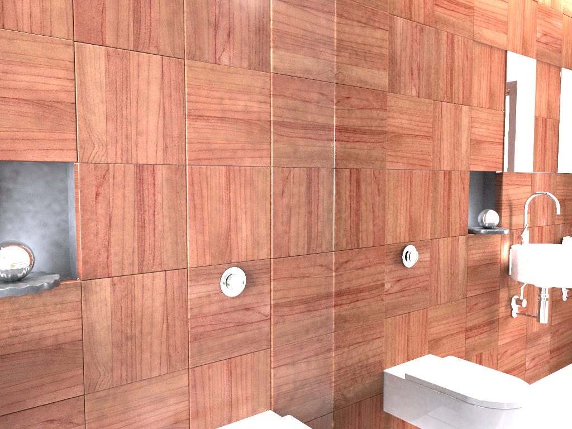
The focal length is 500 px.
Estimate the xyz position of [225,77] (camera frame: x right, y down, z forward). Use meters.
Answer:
(-0.19, -0.43, 1.58)

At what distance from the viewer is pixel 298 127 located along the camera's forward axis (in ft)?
5.78

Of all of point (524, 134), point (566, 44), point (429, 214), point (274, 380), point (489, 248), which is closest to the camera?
point (566, 44)

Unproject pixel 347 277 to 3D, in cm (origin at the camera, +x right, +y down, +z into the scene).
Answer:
(23, 23, 185)

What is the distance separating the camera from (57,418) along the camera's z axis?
52.1 inches

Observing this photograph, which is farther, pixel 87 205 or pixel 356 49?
pixel 356 49

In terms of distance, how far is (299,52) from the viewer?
5.73 feet

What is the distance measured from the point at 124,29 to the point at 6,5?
288 millimetres

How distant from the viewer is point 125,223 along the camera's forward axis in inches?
55.4

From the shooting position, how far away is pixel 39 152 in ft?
4.14

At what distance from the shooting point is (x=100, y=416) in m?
1.39

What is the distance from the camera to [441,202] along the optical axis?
1.51 metres

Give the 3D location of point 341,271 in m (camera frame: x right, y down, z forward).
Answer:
(0.21, 0.21, 1.88)

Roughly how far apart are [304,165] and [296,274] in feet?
1.30

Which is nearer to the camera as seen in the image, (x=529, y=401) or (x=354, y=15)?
(x=529, y=401)

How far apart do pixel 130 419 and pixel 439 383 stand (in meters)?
0.94

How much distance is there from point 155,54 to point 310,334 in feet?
3.64

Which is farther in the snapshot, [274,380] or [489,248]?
[274,380]

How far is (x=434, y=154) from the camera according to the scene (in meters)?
1.53

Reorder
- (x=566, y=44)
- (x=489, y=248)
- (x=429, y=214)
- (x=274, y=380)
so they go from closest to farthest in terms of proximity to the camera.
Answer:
(x=566, y=44) < (x=489, y=248) < (x=429, y=214) < (x=274, y=380)

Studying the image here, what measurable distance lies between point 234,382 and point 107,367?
0.44 m

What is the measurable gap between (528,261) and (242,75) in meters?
1.02

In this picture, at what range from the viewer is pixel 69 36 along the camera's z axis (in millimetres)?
1293
